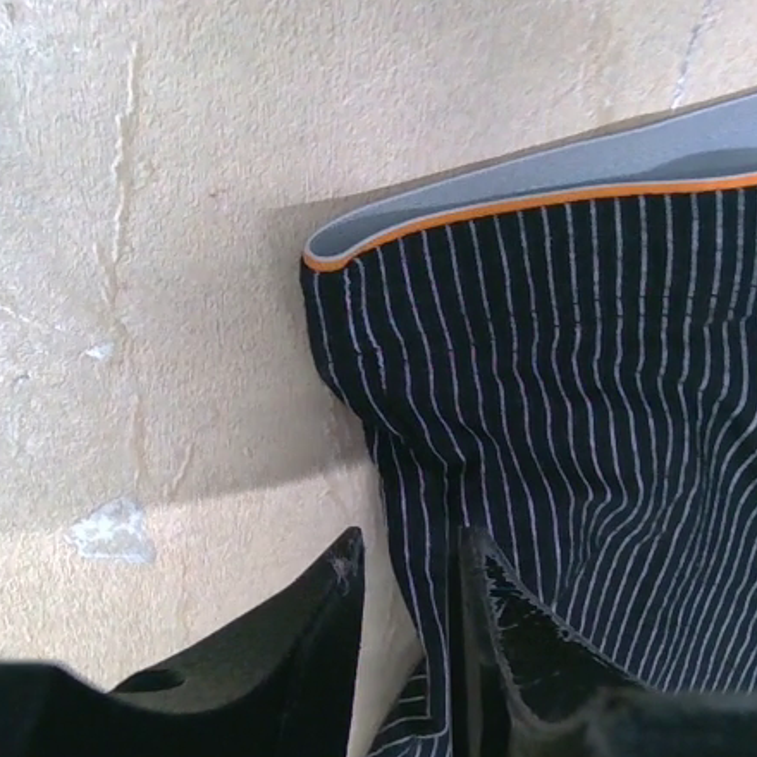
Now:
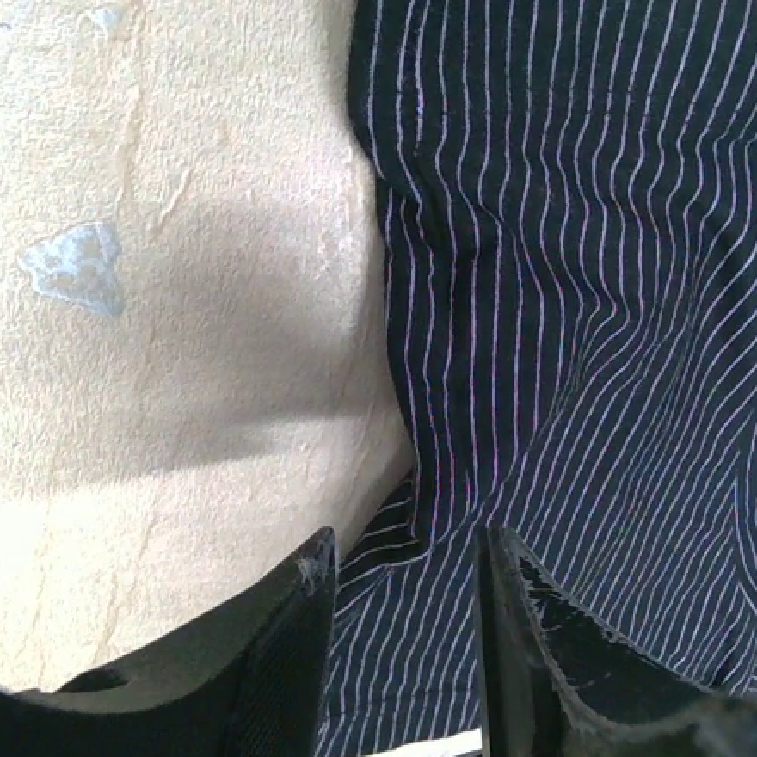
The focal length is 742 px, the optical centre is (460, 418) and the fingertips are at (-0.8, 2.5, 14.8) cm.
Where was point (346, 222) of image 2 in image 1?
[339, 454]
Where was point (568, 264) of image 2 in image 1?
[559, 457]
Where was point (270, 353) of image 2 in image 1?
[290, 565]
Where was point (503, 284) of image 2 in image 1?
[491, 489]
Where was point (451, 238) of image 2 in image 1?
[437, 456]
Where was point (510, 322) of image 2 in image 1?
[503, 521]
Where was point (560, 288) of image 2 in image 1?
[548, 484]
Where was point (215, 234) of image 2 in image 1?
[223, 486]
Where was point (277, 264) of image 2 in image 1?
[282, 498]
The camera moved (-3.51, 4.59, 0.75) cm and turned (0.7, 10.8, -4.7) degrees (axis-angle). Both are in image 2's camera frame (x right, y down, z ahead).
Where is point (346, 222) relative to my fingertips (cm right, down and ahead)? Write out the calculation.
Match in image 1: (339, 454)
Lens distortion: small
Without the rotation = (339, 454) rotated by (-0.7, -10.8, 4.7) degrees = (186, 449)
Parallax in y = 449 − 222 = 227 px
Pixels from centre = 449 − 418 = 31 px
Depth = (focal length × move down − pixels from centre × move ahead) ÷ parallax = (742 × 4.59 − 31 × 0.75) ÷ 227 = (3405.78 − 23.25) ÷ 227 = 3382.53 ÷ 227 = 14.9 cm
Right of the camera = (x − centre x) × depth ÷ focal length = (346 − 460) × 14.9 ÷ 742 = -2.3 cm
Down from the camera = (y − centre y) × depth ÷ focal length = (222 − 418) × 14.9 ÷ 742 = -3.9 cm
From the fingertips = (right, down, depth) − fingertips = (-2.3, -3.9, 14.9) − (-0.8, 2.5, 14.8) = (-1.5, -6.4, 0.1) cm
Is that point where the fingertips would close? no
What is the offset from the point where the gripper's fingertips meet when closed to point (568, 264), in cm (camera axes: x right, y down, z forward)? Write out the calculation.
Match in image 1: (559, 457)
Lens distortion: small
Without the rotation = (559, 457) rotated by (-0.7, -10.8, 4.7) degrees = (415, 468)
Parallax in y = 468 − 264 = 204 px
Pixels from centre = 468 − 418 = 50 px
Depth = (focal length × move down − pixels from centre × move ahead) ÷ parallax = (742 × 4.59 − 50 × 0.75) ÷ 204 = (3405.78 − 37.5) ÷ 204 = 3368.28 ÷ 204 = 16.5 cm
Right of the camera = (x − centre x) × depth ÷ focal length = (568 − 460) × 16.5 ÷ 742 = 2.4 cm
Down from the camera = (y − centre y) × depth ÷ focal length = (264 − 418) × 16.5 ÷ 742 = -3.4 cm
From the fingertips = (right, down, depth) − fingertips = (2.4, -3.4, 16.5) − (-0.8, 2.5, 14.8) = (3.2, -5.9, 1.7) cm
Is that point where the fingertips would close? no
